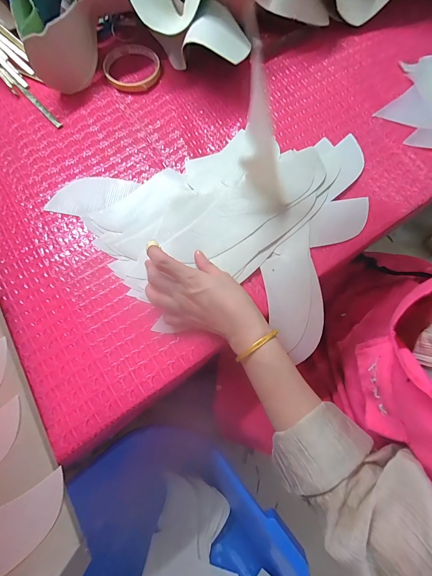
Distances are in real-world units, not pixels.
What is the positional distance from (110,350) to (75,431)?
0.290 feet

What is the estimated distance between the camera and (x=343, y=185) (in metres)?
0.363

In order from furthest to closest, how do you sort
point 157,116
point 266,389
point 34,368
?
point 157,116, point 34,368, point 266,389

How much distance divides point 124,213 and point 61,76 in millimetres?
239

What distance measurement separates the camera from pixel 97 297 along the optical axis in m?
0.322

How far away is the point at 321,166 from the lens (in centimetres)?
36.9

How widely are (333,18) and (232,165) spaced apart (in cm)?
33.5

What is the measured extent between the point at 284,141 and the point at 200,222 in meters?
0.188

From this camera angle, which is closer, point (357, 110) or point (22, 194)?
point (22, 194)

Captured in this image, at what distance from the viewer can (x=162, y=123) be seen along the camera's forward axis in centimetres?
39.3

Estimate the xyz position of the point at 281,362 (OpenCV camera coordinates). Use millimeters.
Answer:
(64, 73, 258)

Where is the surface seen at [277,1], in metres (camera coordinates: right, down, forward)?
(0.091, -0.419, 0.387)

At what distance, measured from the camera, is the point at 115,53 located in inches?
16.70

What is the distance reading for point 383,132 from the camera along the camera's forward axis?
0.396 meters

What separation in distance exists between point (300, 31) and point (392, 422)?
0.566 meters

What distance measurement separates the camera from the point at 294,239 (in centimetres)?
33.8

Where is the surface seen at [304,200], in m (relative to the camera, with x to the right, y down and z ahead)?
(0.115, -0.113, 0.343)

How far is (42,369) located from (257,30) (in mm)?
568

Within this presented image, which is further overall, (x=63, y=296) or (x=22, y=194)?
(x=22, y=194)

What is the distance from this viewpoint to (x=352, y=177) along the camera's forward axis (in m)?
0.368

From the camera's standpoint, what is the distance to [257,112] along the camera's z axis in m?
0.397

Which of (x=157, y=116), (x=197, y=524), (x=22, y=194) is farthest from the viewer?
(x=197, y=524)

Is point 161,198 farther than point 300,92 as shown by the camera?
No
